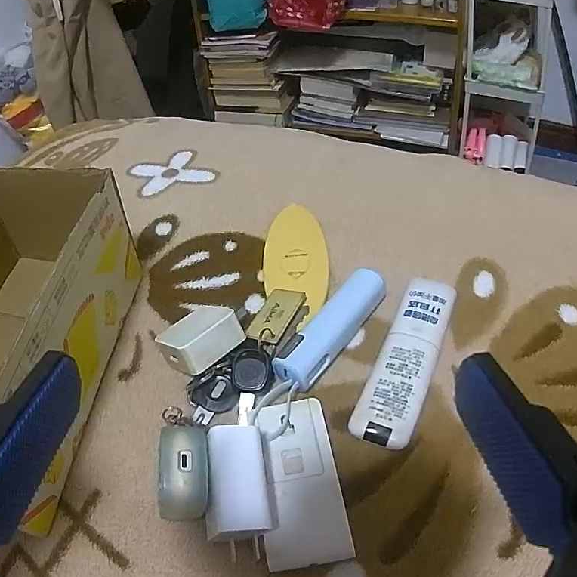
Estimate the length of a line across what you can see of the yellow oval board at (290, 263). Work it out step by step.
Physical size ≈ 5.5 cm
Endpoints: (263, 263), (328, 263)
Size in pixels = 328 − 263 = 65 px
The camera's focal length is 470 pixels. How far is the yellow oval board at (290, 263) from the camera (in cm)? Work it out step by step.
Depth = focal length × physical size / size in pixels = 470 × 5.5 / 65 = 39.8 cm
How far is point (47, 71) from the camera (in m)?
1.14
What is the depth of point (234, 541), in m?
0.23
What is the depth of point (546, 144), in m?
1.26
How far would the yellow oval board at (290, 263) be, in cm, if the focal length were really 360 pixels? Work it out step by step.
Depth = focal length × physical size / size in pixels = 360 × 5.5 / 65 = 30.5 cm
